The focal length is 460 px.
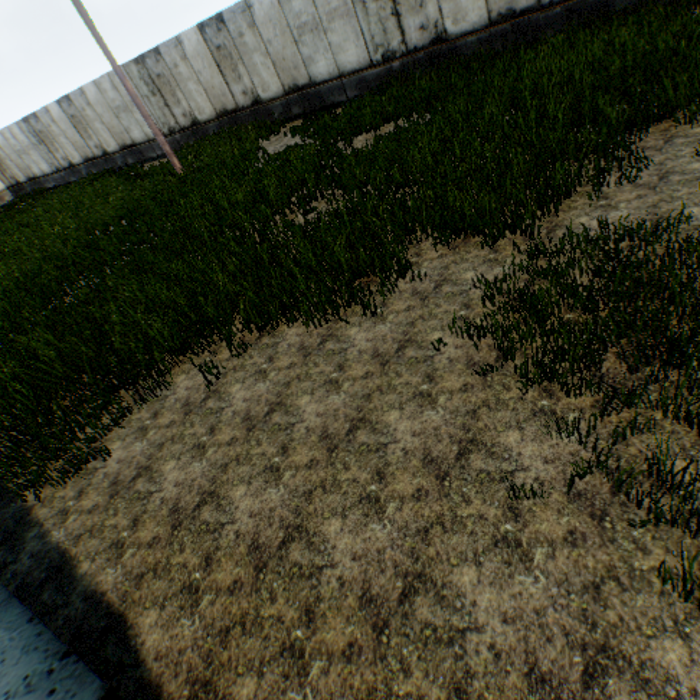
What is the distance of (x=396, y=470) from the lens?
3.48 meters

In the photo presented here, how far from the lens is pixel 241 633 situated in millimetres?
3049

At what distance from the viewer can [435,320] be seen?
461 cm

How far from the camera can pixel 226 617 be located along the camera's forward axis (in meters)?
3.17

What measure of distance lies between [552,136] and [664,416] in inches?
178

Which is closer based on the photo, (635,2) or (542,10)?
(635,2)

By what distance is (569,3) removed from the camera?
1012 cm

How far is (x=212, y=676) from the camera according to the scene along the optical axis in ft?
9.60

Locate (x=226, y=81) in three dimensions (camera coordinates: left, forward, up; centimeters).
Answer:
(447, 1643, 983)

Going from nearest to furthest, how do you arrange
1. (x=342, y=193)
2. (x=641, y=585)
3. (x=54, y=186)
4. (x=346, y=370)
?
(x=641, y=585)
(x=346, y=370)
(x=342, y=193)
(x=54, y=186)

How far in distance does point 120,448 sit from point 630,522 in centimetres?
471

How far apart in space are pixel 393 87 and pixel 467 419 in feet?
38.4

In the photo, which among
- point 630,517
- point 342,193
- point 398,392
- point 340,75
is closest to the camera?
point 630,517

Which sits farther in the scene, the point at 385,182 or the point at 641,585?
the point at 385,182

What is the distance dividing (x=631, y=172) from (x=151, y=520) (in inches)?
237

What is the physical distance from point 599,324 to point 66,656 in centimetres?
453

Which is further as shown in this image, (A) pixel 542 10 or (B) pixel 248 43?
(B) pixel 248 43

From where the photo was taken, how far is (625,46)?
7.88 metres

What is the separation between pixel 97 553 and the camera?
4.06 metres

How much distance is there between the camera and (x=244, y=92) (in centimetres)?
1642

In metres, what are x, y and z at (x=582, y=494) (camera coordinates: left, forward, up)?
(-1.42, 2.81, -0.87)

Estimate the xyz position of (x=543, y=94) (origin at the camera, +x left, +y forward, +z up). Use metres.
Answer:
(-3.44, 7.75, 4.55)

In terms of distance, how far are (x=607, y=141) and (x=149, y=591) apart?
22.2 ft
